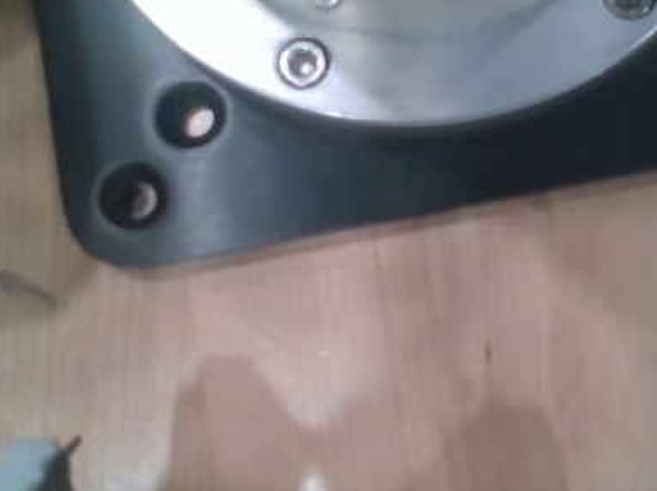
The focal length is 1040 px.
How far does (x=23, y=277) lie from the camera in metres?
0.19

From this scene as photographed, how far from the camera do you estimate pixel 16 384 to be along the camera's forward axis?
187 millimetres

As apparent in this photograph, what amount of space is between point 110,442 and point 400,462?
5.0 centimetres

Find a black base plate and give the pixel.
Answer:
[415,164]

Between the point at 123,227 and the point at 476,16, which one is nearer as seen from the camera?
the point at 476,16

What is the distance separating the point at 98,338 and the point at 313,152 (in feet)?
0.16

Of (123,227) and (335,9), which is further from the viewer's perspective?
(123,227)

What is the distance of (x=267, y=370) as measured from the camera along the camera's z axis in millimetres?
181

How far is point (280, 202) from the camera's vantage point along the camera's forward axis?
0.18 m

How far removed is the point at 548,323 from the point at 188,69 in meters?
0.07

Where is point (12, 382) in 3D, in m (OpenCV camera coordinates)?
(-0.054, 0.024, 0.187)

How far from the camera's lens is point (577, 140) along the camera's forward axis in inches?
6.72

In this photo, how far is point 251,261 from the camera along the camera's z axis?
0.600ft

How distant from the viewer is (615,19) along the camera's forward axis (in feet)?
0.53

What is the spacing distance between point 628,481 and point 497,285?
38mm

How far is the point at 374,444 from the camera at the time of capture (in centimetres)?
17.7

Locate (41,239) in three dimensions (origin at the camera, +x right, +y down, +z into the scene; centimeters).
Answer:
(-5.0, -0.1, 18.9)
